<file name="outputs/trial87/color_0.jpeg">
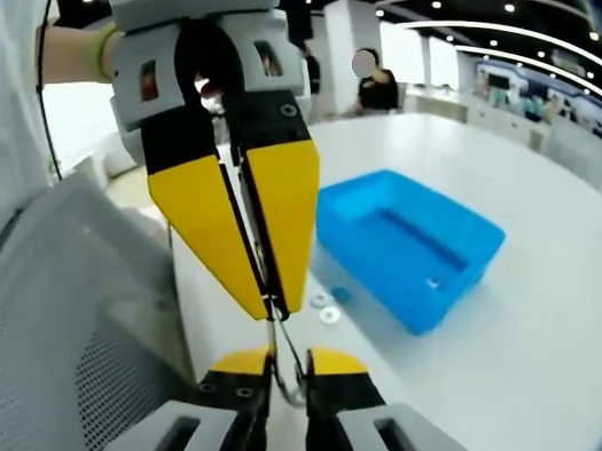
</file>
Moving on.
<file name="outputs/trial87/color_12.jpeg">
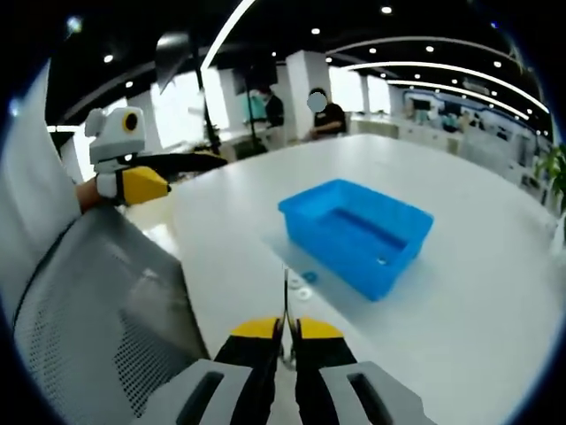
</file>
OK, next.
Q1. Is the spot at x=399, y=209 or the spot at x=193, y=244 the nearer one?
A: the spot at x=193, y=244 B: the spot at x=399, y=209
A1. B

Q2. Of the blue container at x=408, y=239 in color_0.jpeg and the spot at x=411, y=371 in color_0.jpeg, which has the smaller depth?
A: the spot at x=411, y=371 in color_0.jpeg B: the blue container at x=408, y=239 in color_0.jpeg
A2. A

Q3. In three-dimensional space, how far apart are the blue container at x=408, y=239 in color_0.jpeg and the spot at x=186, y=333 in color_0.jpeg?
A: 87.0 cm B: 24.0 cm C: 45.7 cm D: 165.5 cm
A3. B

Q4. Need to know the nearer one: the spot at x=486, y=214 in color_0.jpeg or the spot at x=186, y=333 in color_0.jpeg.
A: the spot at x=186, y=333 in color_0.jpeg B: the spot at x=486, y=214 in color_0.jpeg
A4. A

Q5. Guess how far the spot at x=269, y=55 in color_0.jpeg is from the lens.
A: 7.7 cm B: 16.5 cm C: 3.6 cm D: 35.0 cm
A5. A

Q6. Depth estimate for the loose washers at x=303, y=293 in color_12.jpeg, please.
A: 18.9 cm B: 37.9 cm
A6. A

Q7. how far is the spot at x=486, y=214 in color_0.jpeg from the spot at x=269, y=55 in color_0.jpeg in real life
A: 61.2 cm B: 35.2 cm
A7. B

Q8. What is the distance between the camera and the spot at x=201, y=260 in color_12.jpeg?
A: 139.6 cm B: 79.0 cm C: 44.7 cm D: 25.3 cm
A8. D

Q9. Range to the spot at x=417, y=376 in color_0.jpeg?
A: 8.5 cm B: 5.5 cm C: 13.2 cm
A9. C

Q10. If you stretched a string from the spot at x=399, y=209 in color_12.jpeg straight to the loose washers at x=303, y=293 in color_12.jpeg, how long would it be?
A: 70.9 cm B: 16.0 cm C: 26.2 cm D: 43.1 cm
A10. B

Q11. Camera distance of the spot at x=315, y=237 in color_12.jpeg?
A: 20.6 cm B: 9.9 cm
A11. A

